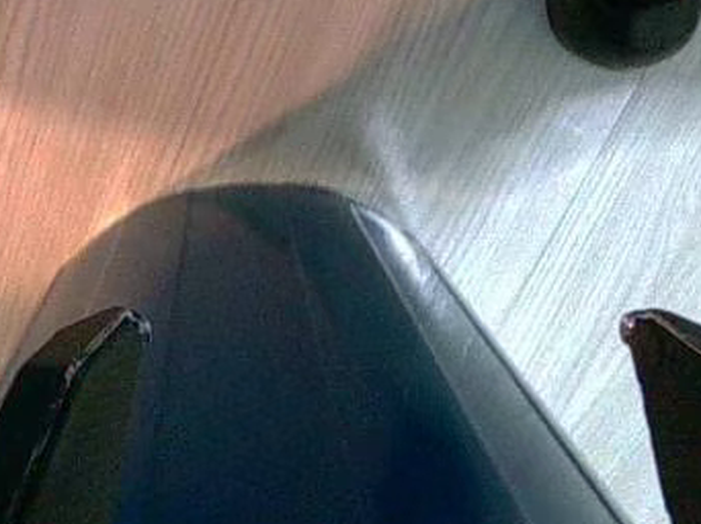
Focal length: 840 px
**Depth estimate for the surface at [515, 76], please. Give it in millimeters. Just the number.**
481

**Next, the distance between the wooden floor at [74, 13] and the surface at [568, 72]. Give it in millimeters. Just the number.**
278

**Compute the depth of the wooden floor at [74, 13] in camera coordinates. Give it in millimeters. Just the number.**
440

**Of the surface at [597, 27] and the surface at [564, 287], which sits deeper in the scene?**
surface at [564, 287]

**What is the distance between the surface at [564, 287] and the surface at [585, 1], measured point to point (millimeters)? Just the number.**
184

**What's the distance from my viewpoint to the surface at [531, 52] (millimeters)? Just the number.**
476

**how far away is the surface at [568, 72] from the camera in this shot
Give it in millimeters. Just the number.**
478

